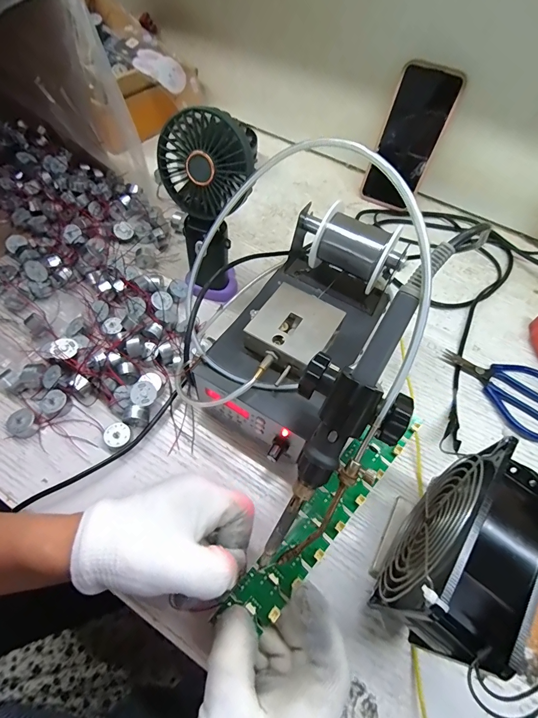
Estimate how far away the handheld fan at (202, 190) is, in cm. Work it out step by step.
Edges: (233, 118), (206, 298)
True size ≈ 19.3 cm
Size in the image = √((233 − 206)² + (298 − 118)²) = 182 px
Focal length ≈ 350 px
Depth = focal length × true size / size in the image = 350 × 19.3 / 182 = 37.1 cm
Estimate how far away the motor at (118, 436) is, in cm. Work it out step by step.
Edges: (102, 436), (130, 436)
True size ≈ 2.6 cm
Size in the image = 130 − 102 = 28 px
Depth = focal length × true size / size in the image = 350 × 2.6 / 28 = 32.5 cm
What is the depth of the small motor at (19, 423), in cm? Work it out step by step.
Edges: (5, 425), (38, 426)
True size ≈ 3.1 cm
Size in the image = √((38 − 5)² + (426 − 425)²) = 33 px
Depth = focal length × true size / size in the image = 350 × 3.1 / 33 = 32.9 cm
